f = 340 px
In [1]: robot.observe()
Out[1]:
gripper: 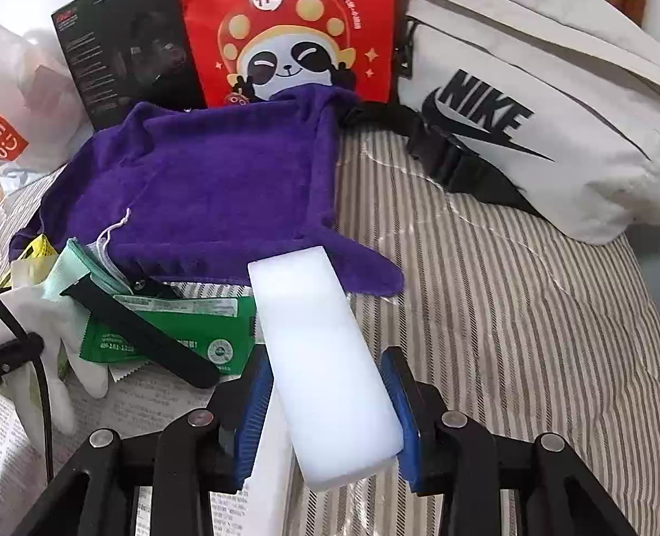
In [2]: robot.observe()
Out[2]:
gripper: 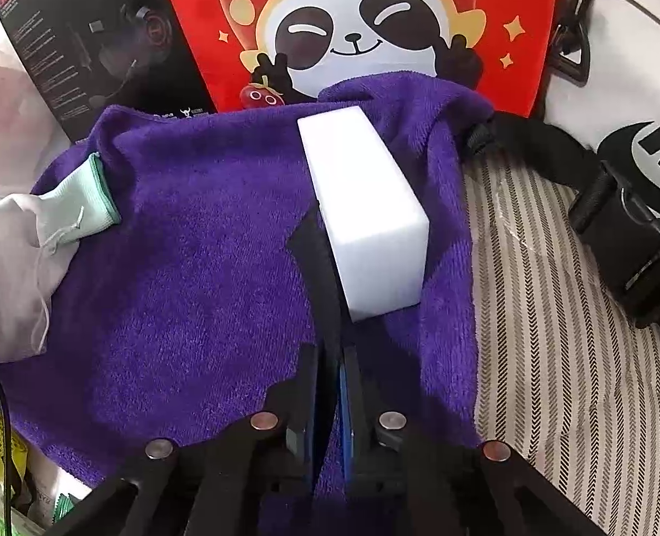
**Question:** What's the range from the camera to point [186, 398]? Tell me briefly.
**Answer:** The depth is 13.1 centimeters.

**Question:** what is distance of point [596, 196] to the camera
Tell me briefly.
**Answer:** The camera is 12.8 centimeters from point [596, 196].

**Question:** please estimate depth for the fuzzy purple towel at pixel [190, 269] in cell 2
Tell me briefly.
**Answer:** I'd estimate 16.8 centimeters.

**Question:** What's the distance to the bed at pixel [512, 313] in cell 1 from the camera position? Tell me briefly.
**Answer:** Roughly 20.9 centimeters from the viewpoint.

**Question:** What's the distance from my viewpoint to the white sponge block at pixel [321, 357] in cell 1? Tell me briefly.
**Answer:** 9.6 centimeters or so.

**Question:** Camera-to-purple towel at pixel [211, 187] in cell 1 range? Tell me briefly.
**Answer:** 29.9 centimeters from the camera.

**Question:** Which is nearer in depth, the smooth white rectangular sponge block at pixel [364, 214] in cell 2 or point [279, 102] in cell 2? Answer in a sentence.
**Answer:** The nearer one is the smooth white rectangular sponge block at pixel [364, 214] in cell 2.

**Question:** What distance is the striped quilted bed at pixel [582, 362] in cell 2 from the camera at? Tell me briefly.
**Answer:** Its depth is about 11.6 centimeters.

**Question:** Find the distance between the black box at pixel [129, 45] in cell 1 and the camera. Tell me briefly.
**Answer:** Maybe 29.6 centimeters.

